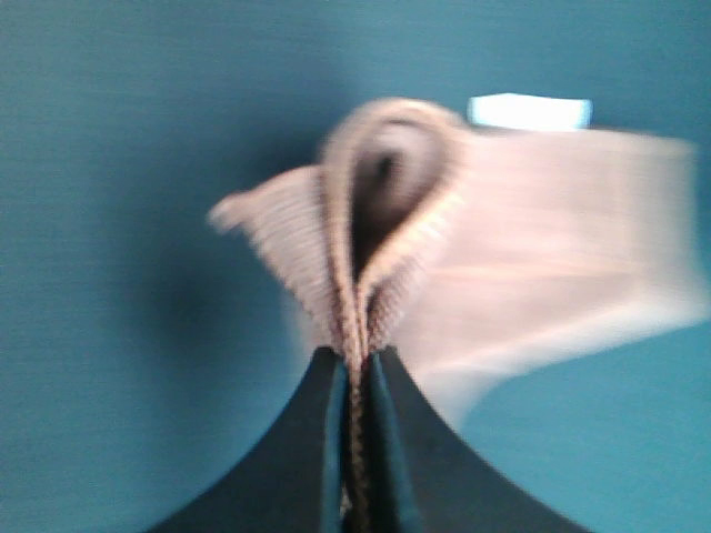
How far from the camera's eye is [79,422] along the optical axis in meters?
0.247

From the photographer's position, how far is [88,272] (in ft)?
0.815

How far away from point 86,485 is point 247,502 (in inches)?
8.95

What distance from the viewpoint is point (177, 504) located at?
10.27 inches

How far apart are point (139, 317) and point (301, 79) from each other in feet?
0.458

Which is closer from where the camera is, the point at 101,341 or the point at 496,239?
the point at 101,341

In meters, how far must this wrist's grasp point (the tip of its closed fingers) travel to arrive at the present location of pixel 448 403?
0.198

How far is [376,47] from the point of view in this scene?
289mm

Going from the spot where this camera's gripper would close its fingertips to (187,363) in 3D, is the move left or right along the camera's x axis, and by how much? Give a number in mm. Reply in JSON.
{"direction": "left", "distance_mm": 79}

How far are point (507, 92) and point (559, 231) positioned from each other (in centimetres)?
8.4

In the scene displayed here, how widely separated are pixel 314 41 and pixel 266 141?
0.189 feet

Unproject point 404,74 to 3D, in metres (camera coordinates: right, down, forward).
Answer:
(0.027, -0.089, 0.294)

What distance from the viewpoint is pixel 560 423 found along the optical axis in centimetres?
32.8

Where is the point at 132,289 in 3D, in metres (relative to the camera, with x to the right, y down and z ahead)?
(-0.102, 0.022, 0.254)

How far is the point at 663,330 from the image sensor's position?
35.0 cm

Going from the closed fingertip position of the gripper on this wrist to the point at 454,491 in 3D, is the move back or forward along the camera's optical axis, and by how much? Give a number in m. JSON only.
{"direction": "back", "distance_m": 0.053}

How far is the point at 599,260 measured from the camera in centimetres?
32.2

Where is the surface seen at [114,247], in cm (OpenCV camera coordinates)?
(-10.9, 0.2, 25.2)

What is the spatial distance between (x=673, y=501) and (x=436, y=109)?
29.5cm

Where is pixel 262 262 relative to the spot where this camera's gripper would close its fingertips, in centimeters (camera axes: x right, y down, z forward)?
(-4.5, -2.2, 15.2)

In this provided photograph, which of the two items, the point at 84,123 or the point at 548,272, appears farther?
the point at 548,272

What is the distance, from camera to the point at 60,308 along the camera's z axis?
0.804 ft

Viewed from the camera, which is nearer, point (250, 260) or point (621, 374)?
point (250, 260)

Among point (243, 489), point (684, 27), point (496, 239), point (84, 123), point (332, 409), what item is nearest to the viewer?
point (243, 489)

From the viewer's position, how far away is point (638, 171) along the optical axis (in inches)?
13.11

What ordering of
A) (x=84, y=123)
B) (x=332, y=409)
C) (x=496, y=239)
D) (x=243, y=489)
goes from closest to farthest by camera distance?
(x=243, y=489) → (x=332, y=409) → (x=84, y=123) → (x=496, y=239)

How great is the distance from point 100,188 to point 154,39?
74 mm
